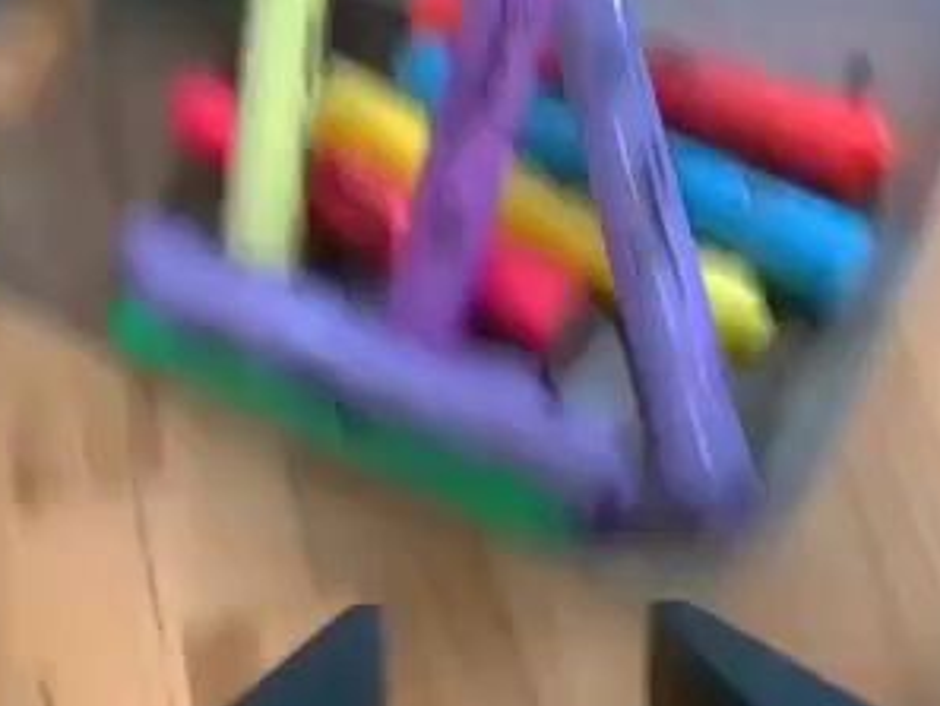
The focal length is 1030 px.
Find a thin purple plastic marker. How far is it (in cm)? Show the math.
Location: (710, 485)
Endpoints: (611, 262), (691, 243)
Span in the image = sqrt((691 - 611)**2 + (262 - 243)**2) = 82 px
Physical span ~ 1.5 cm
Distance from the camera = focal length * physical span / span in the image = 1030 * 1.5 / 82 = 18.8 cm
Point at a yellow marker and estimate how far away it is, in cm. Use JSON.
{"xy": [365, 115], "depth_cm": 22.9}
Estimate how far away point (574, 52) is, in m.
0.209
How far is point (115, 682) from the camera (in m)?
0.238
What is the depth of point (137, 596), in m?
0.243
